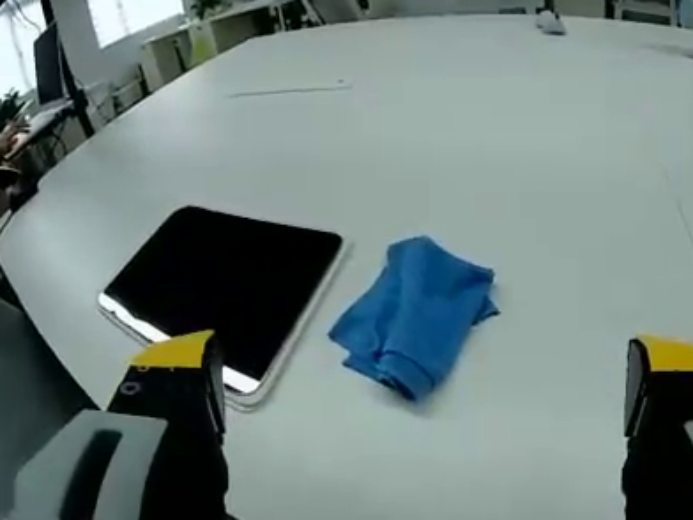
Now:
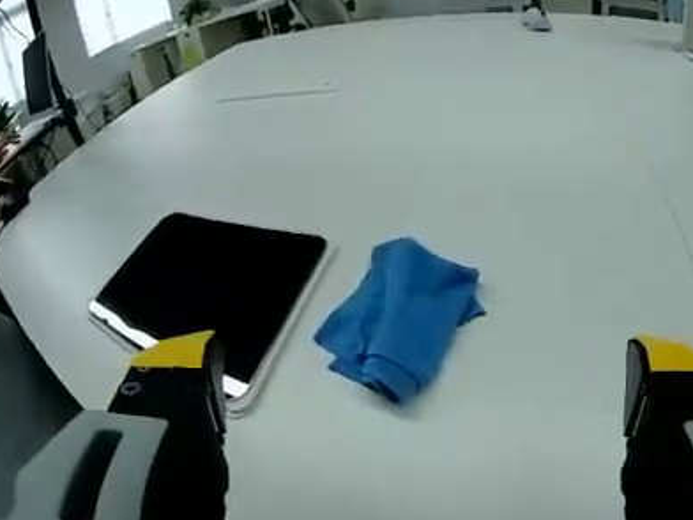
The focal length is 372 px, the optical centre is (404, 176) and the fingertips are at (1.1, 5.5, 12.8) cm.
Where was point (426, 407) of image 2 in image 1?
[440, 404]
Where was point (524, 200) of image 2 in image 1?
[537, 202]
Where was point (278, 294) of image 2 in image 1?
[292, 290]
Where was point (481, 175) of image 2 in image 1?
[496, 177]
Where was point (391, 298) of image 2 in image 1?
[406, 297]
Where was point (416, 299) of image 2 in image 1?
[432, 298]
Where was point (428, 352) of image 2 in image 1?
[442, 350]
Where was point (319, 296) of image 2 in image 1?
[334, 292]
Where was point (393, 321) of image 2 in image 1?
[408, 318]
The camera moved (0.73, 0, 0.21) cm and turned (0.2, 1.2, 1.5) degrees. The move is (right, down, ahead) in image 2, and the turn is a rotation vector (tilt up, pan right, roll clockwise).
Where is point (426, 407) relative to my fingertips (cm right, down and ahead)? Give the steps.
Match in image 1: (440, 404)
Lens distortion: too large to triangulate
Depth ~ 18.2 cm
Right of the camera ~ 1.2 cm
Down from the camera ~ 13.1 cm
Offset = (right, down, depth) - fingertips = (1.2, 13.1, 18.2) - (1.1, 5.5, 12.8) = (0.1, 7.6, 5.4) cm
Would closing now pinch that exact spot? no
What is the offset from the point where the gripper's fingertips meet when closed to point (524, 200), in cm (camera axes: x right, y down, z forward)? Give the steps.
Match in image 1: (537, 202)
Lens distortion: small
Corrected for the turn = (537, 202) rotated by (-0.2, -1.2, -1.5) degrees = (529, 200)
Shift in x = 529 - 524 = 5 px, too small to triangulate
Depth ~ 31.8 cm
Right of the camera ~ 10.6 cm
Down from the camera ~ 2.1 cm
Offset = (right, down, depth) - fingertips = (10.6, 2.1, 31.8) - (1.1, 5.5, 12.8) = (9.5, -3.4, 19.0) cm
Would closing now pinch that exact spot? no
